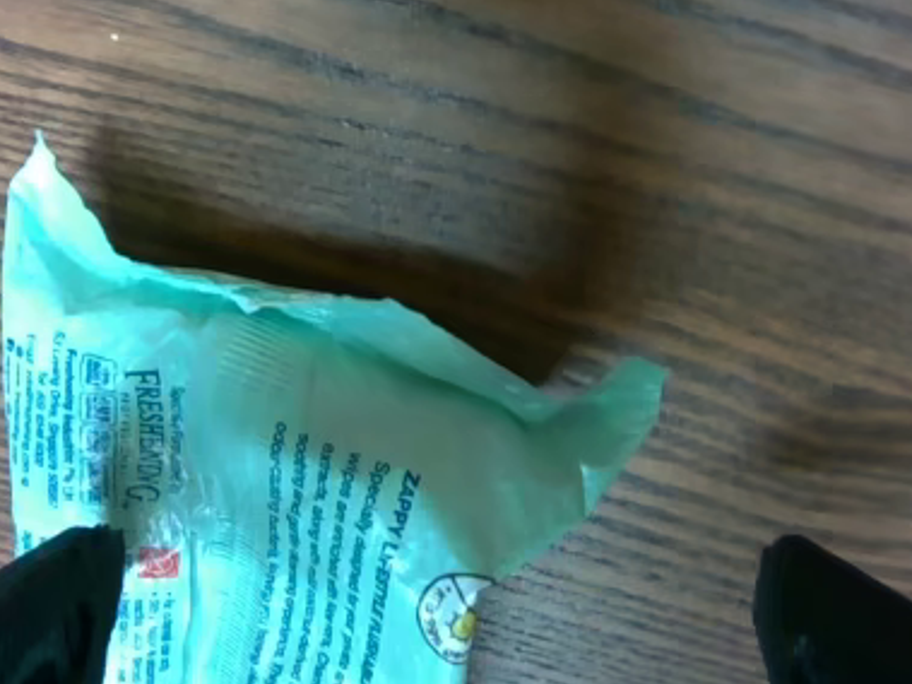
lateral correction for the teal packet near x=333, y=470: 1.3 cm to the left
